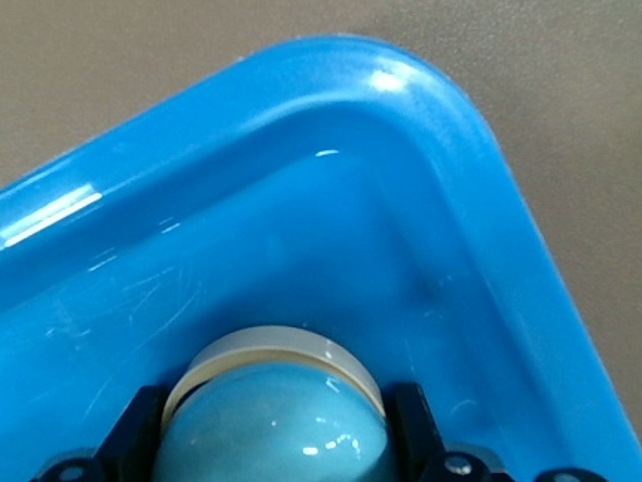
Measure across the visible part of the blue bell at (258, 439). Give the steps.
Physical size: about 5.1 cm
Opposite edges: (161, 439), (388, 439)
Size in the image = 388 - 161 = 227 px
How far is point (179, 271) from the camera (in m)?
0.150
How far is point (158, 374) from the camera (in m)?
0.154
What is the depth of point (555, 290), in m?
0.119
